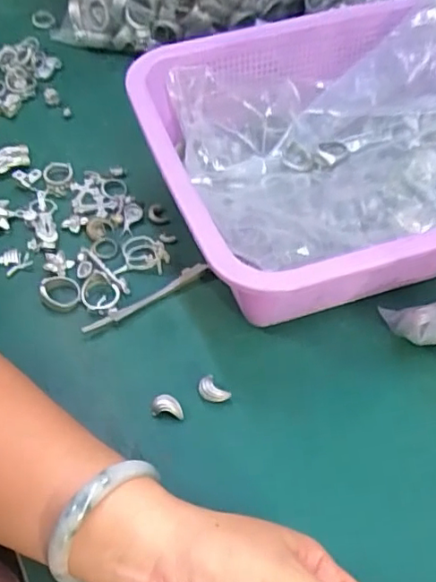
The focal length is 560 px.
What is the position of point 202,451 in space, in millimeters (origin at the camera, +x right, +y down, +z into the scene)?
(-9, 99, 329)

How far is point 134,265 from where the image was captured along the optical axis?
40.4 centimetres

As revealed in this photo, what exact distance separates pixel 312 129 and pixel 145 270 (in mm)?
157

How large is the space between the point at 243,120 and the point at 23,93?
200 mm

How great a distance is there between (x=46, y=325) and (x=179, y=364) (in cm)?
9.5

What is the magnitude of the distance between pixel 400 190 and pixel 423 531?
0.216m

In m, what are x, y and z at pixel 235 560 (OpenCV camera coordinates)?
(0.007, 0.106, 0.205)

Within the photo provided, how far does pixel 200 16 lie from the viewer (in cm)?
53.3

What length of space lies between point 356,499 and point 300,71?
314 millimetres

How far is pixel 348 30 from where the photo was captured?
0.463 metres

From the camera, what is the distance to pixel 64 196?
1.470 feet

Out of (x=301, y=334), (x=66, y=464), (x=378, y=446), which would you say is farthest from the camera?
(x=301, y=334)

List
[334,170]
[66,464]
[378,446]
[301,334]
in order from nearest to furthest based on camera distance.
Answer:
[66,464] < [378,446] < [301,334] < [334,170]

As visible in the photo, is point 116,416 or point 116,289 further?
point 116,289

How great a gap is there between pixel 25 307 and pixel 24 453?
0.152 meters

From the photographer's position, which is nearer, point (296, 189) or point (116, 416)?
point (116, 416)

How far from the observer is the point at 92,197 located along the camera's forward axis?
44.9 cm

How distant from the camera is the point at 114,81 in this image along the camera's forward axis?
530 mm

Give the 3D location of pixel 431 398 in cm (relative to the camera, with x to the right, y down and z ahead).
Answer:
(13.4, 7.1, 35.7)

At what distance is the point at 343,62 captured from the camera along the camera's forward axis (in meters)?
0.467

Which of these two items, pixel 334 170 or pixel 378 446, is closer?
pixel 378 446

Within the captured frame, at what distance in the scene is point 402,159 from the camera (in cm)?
40.9

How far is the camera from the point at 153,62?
1.382 feet
